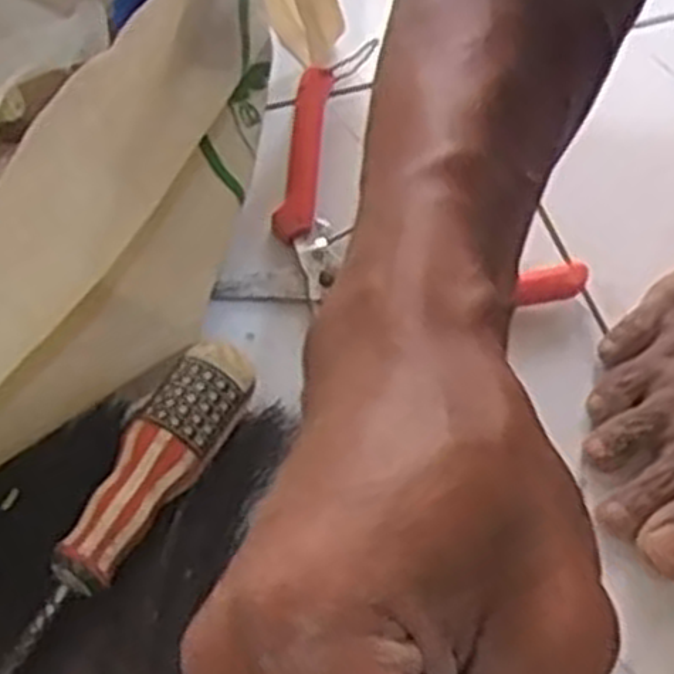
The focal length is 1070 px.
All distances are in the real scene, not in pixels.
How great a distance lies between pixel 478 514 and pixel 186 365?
0.256m

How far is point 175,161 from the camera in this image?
0.413m

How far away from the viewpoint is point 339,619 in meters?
0.171

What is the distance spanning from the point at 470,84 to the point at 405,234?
6.3cm

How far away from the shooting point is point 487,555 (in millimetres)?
189

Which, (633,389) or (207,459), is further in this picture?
(633,389)

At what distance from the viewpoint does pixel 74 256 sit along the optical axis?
0.366 m

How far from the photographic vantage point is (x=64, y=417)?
1.361 ft

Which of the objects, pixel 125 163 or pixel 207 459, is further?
pixel 207 459

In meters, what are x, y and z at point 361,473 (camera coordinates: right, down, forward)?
(0.004, 0.024, 0.192)

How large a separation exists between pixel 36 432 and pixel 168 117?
0.134 metres

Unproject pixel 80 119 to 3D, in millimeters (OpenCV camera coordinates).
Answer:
(-82, -70, 332)

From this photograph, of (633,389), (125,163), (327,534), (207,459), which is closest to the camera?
(327,534)

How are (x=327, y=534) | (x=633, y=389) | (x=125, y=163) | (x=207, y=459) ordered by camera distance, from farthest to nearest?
(x=633, y=389)
(x=207, y=459)
(x=125, y=163)
(x=327, y=534)

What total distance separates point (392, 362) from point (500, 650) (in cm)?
6.0

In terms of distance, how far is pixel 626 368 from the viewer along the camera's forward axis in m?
0.482

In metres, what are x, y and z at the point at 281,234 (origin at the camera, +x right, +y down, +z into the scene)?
(-0.027, -0.048, 0.496)

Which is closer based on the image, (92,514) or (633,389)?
(92,514)

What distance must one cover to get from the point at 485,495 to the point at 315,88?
1.207ft

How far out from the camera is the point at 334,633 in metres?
0.170

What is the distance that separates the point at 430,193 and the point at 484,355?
0.053m

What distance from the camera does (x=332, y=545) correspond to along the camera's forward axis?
177 millimetres

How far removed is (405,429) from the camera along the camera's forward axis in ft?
0.661
